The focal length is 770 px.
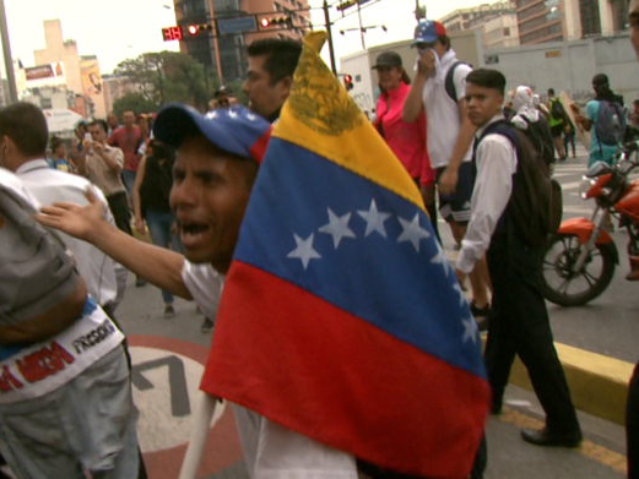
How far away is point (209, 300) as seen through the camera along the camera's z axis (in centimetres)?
177

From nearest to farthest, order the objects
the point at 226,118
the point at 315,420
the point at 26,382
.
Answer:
the point at 315,420, the point at 226,118, the point at 26,382

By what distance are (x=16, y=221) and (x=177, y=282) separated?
711mm

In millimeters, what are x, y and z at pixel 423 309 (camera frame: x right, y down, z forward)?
(177, 119, 1313)

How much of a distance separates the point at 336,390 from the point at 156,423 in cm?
372

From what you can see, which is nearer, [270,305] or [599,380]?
[270,305]

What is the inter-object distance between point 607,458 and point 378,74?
320 centimetres

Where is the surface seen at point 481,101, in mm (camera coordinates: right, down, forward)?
(815, -699, 3909)

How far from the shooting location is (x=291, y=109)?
4.20 feet

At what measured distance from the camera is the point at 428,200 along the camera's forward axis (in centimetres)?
586

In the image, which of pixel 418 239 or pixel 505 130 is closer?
pixel 418 239

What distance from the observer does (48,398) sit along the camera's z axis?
2.40 m

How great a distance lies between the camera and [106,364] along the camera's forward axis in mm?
2538

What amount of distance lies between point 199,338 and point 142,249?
15.5 feet

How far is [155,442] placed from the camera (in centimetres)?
437

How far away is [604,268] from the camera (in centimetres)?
632

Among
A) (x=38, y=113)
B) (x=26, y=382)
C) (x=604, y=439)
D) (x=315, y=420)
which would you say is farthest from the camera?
(x=604, y=439)

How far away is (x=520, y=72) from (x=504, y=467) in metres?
38.2

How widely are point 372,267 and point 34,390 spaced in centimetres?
156

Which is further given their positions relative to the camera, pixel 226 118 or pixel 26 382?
pixel 26 382

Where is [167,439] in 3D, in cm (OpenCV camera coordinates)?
(-88, 116, 442)

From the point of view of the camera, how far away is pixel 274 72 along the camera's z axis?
135 inches

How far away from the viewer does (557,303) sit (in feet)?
20.5
